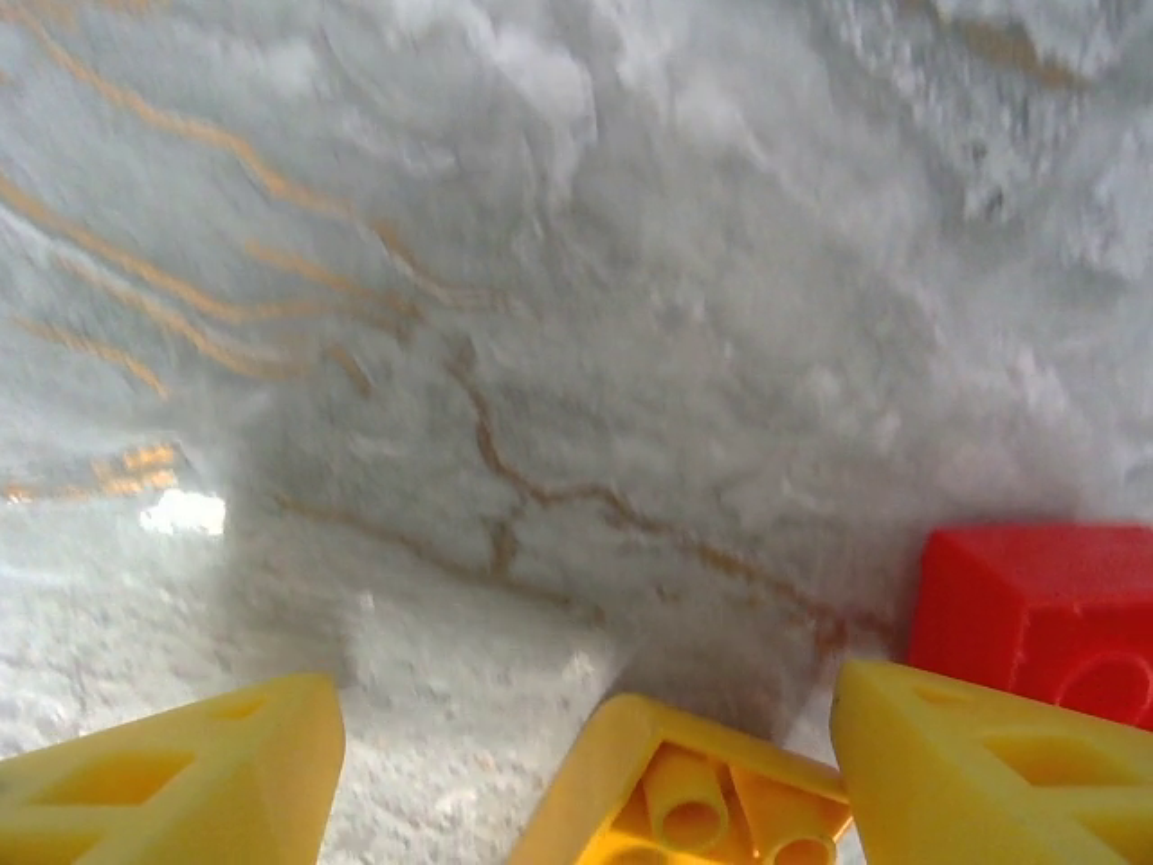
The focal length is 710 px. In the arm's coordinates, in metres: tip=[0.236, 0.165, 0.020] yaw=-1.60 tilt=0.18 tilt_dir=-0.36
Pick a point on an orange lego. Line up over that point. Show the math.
Orange lego: at (694, 802)
Spot straight below the gripper: (582, 658)
Offset right in the image: about 0.013 m
Offset up in the image: about -0.014 m
Image right, in the arm's axes = (cos(yaw), sin(yaw)) = (cos(-1.60), sin(-1.60)) = (-0.029, -1.000)
Image up, in the arm's axes = (-sin(yaw), cos(yaw)) = (1.000, -0.029)
Move = offset right * image right + offset up * image up = 0.013 * (-0.029, -1.000) + (-0.014) * (1.000, -0.029) = (-0.014, -0.013) m
New position = tip + move = (0.236, 0.165) + (-0.014, -0.013) = (0.222, 0.152) m
Length of the move = sqrt((-0.014)^2 + (-0.013)^2) = 0.019 m
Lined up before moving (within 0.02 m)? 0.019 < 0.02, so yes
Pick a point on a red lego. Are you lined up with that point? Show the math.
Red lego: at (1036, 622)
Spot straight below the gripper: (582, 658)
Offset right in the image: about 0.051 m
Offset up in the image: about 0.015 m
Image right, in the arm's axes = (cos(yaw), sin(yaw)) = (cos(-1.60), sin(-1.60)) = (-0.029, -1.000)
Image up, in the arm's axes = (-sin(yaw), cos(yaw)) = (1.000, -0.029)
Move = offset right * image right + offset up * image up = 0.051 * (-0.029, -1.000) + 0.015 * (1.000, -0.029) = (0.014, -0.051) m
New position = tip + move = (0.236, 0.165) + (0.014, -0.051) = (0.250, 0.114) m
Length of the move = sqrt(0.014^2 + (-0.051)^2) = 0.053 m
Lined up (within 0.02 m)? 0.053 >= 0.02, so no
